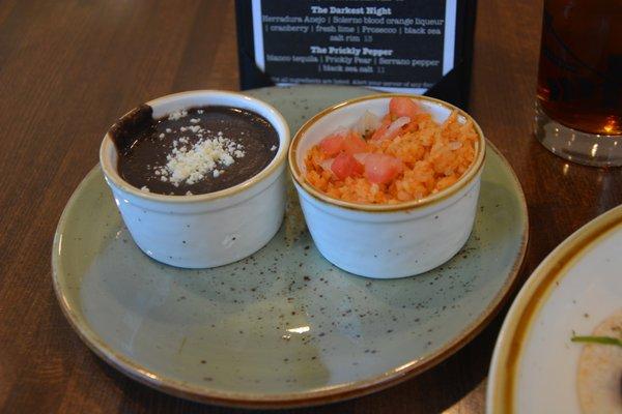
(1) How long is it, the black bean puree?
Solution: 7.9 cm
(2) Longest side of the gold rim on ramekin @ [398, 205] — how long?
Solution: 8.7 cm
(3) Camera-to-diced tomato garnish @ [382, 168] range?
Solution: 47.8 cm
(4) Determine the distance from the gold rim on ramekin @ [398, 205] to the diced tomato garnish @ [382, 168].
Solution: 2.6 cm
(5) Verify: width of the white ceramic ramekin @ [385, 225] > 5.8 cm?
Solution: yes
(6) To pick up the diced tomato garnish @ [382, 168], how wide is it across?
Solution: 1.7 cm
